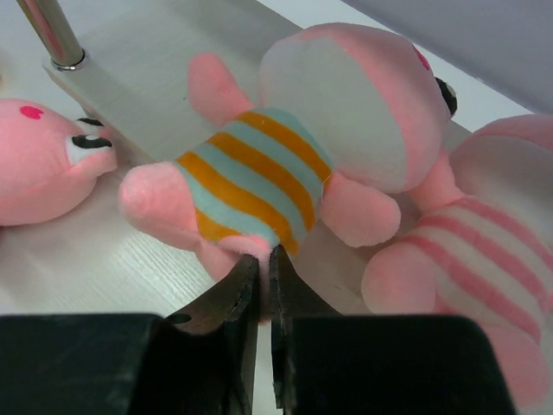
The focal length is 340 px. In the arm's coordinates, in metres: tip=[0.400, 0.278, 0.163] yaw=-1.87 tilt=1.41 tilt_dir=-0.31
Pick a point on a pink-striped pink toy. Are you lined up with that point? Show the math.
Pink-striped pink toy: at (475, 259)
Where the gripper would land, going straight down: (266, 254)
Error right in the picture ≈ 0.101 m
Error up in the picture ≈ 0.003 m
Picture right, in the arm's axes = (cos(yaw), sin(yaw)) = (cos(-1.87), sin(-1.87)) = (-0.295, -0.956)
Picture up, in the arm's axes = (-sin(yaw), cos(yaw)) = (0.956, -0.295)
Move = error right · picture right + error up · picture up = 0.101 · (-0.295, -0.956) + 0.003 · (0.956, -0.295) = (-0.027, -0.097) m
Goal = tip + move = (0.400, 0.278) + (-0.027, -0.097) = (0.373, 0.181) m
Distance to move = √((-0.027)² + (-0.097)²) = 0.101 m
Lined up (within 0.02 m)? 0.101 ≥ 0.02, so no
